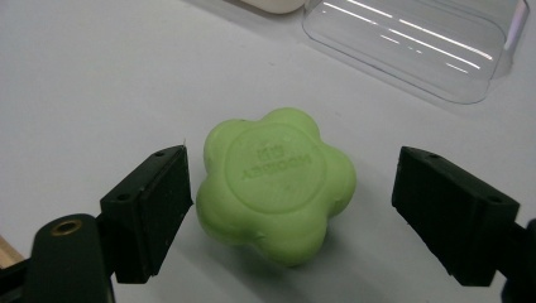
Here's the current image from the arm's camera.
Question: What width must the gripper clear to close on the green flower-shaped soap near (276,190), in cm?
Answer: About 6 cm

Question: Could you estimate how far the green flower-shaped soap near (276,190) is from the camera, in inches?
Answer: About 4 in

